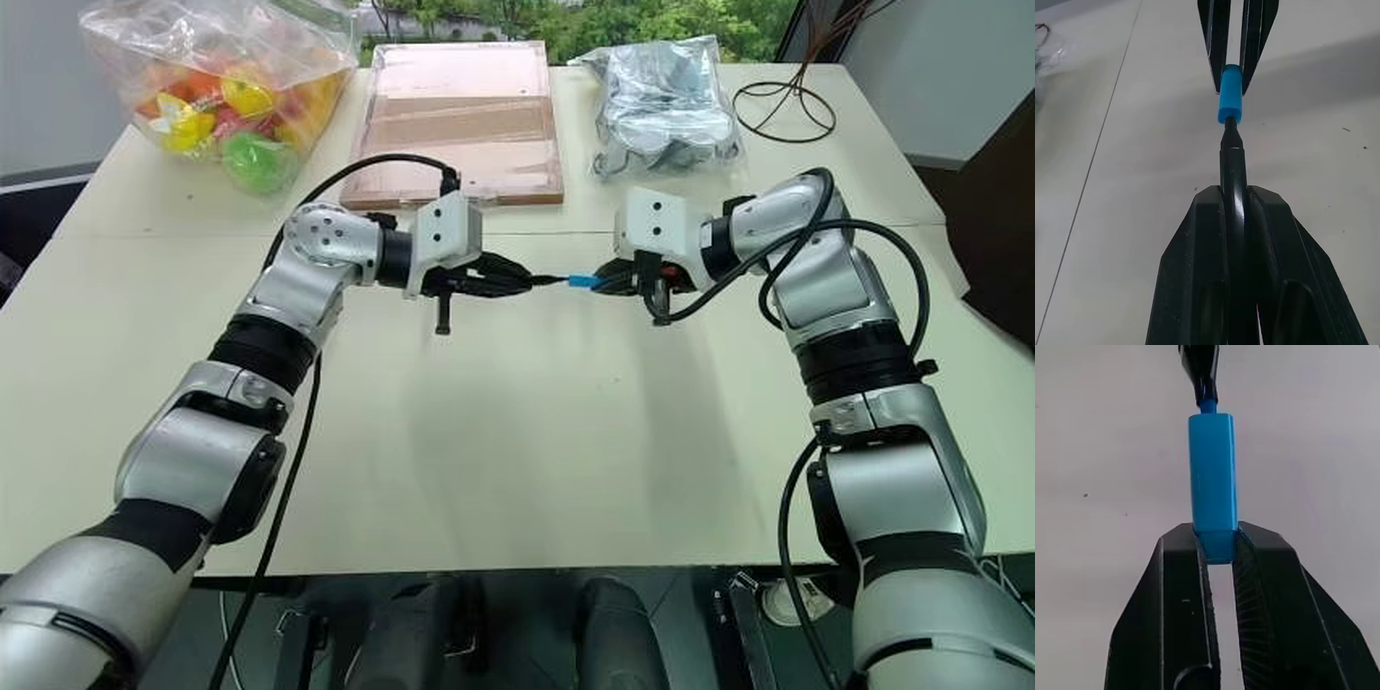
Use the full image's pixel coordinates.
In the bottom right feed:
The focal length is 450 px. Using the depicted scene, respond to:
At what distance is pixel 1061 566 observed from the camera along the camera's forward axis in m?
0.176

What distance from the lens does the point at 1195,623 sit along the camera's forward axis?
66 millimetres

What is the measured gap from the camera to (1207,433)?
10.4 cm

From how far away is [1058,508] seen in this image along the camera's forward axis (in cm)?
18.3

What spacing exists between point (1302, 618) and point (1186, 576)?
0.064 ft

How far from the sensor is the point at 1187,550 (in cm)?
8.4

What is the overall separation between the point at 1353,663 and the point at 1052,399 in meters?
0.177

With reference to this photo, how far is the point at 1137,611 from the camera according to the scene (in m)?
0.070

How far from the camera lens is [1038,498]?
181mm

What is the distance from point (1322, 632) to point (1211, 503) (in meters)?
0.041

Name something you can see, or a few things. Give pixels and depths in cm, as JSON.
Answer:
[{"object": "cap", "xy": [1212, 484], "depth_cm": 10.1}]

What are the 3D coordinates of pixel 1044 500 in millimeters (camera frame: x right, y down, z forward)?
(-69, -7, 182)

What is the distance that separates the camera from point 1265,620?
0.226 ft

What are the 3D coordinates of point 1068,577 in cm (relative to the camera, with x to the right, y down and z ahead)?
(-5.6, 2.5, 17.5)
